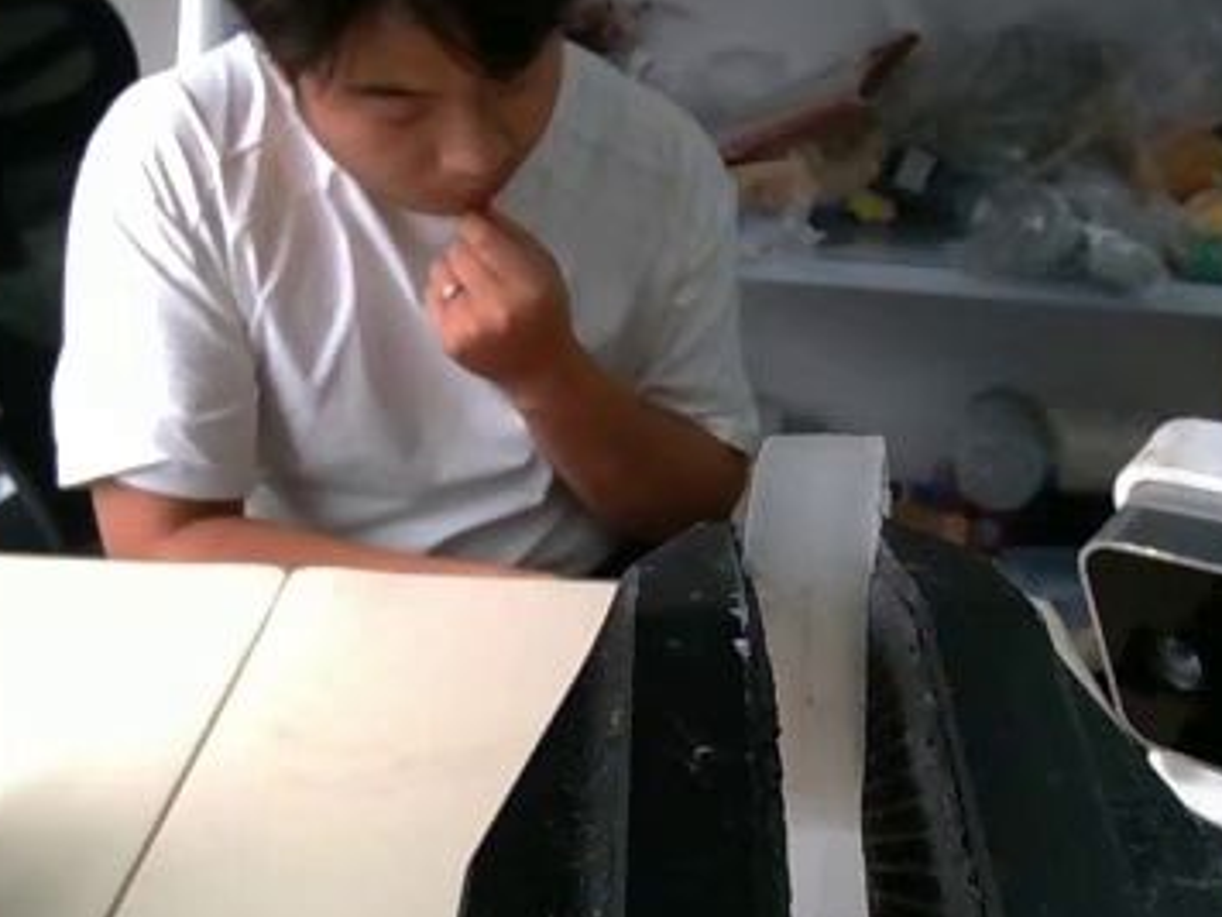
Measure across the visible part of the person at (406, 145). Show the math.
Real size ≈ 41.4 cm
Opposite edges: (98, 133), (719, 159)
Size in the image = sqrt((719 - 98)^2 + (159 - 133)^2) = 622 px
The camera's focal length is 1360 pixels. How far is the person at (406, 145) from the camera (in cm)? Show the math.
Distance = focal length * real size / size in the image = 1360 * 41.4 / 622 = 90.5 cm
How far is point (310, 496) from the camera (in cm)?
93.8
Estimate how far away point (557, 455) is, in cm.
89.5
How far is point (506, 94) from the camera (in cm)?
77.2
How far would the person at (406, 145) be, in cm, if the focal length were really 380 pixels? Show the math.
Distance = focal length * real size / size in the image = 380 * 41.4 / 622 = 25.3 cm
